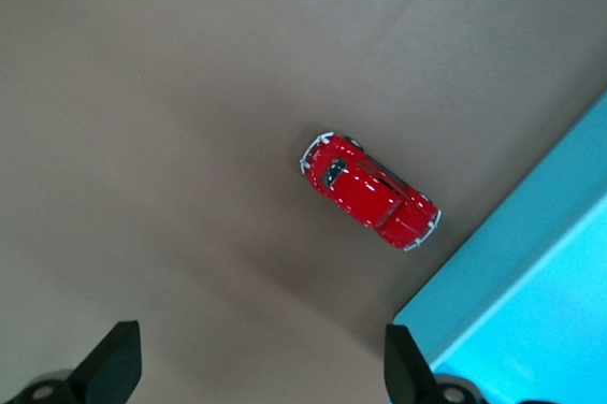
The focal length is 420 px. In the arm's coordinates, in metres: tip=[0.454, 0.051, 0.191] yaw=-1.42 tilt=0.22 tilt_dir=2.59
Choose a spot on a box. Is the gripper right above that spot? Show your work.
Box: pixel (549, 288)
Going straight down, the gripper lands at: (310, 192)
Offset right in the image: about 0.197 m
Offset up in the image: about -0.076 m
Image right, in the arm's axes = (cos(yaw), sin(yaw)) = (cos(-1.42), sin(-1.42)) = (0.150, -0.989)
Image up, in the arm's axes = (-sin(yaw), cos(yaw)) = (0.989, 0.150)
Move = offset right * image right + offset up * image up = 0.197 * (0.150, -0.989) + (-0.076) * (0.989, 0.150) = (-0.046, -0.206) m
Target = tip + move = (0.454, 0.051) + (-0.046, -0.206) = (0.408, -0.155) m
Distance to move = sqrt((-0.046)^2 + (-0.206)^2) = 0.211 m
Lined up (within 0.02 m)? 0.211 >= 0.02, so no
